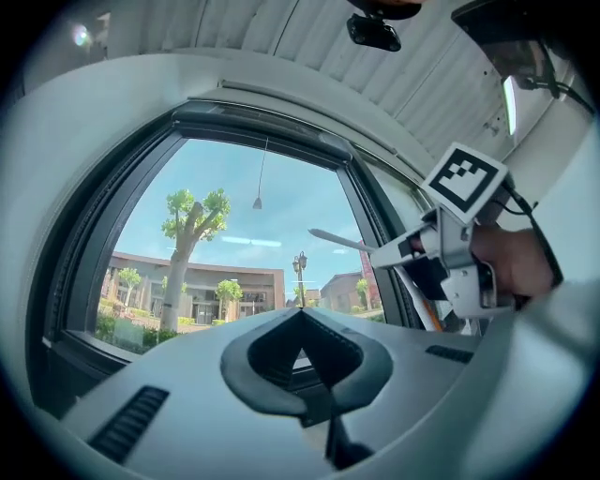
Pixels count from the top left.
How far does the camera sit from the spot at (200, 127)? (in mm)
I'd estimate 398 mm.
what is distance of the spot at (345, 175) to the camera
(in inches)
I'd say 25.0 in.
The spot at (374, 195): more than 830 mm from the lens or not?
no
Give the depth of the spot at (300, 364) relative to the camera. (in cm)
20.7 cm.
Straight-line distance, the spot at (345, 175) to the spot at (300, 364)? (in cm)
Looks like 71.8 cm.
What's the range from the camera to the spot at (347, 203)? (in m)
0.605 m from the camera.
